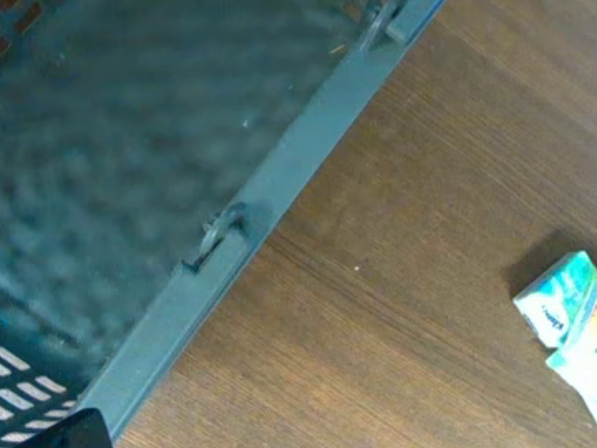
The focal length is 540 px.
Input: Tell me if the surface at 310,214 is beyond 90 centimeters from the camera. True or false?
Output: False
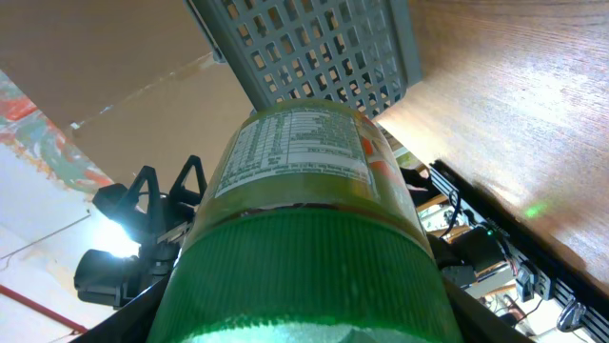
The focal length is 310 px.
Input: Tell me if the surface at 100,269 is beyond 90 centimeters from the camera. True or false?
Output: False
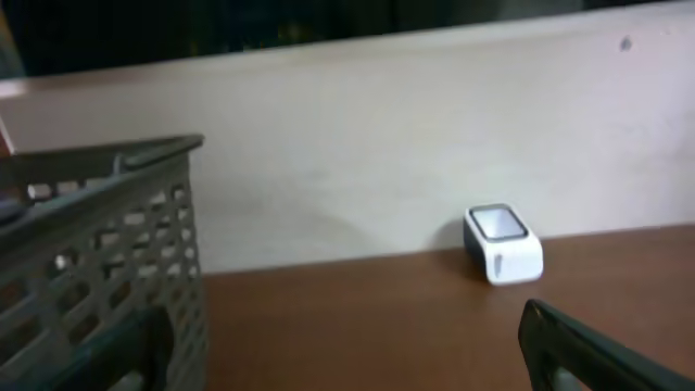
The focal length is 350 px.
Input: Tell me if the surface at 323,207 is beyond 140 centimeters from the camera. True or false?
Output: False
